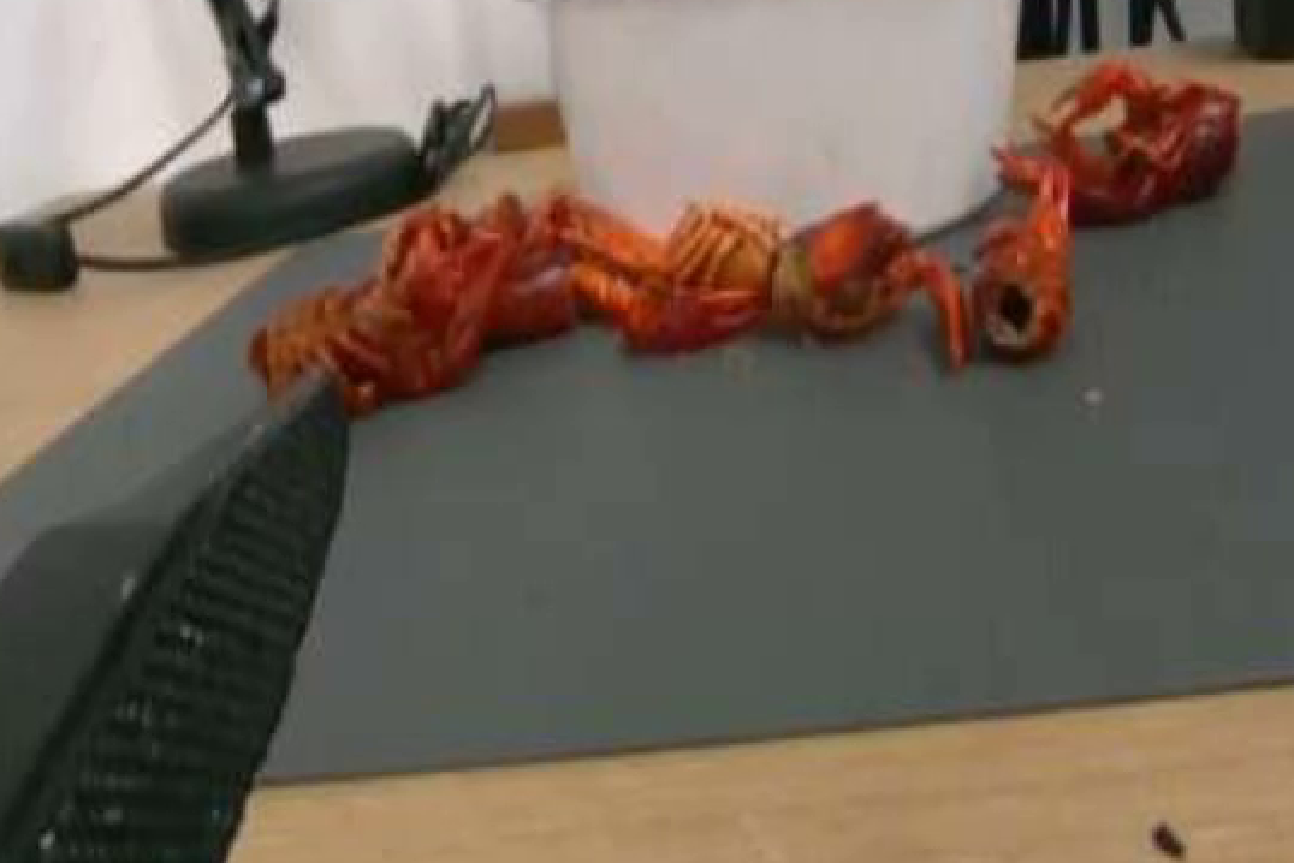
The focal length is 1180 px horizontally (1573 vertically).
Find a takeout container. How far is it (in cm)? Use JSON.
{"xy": [804, 68], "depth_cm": 41.8}
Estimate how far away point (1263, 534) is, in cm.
24.6
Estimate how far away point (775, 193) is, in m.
0.43
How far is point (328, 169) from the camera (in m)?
0.64
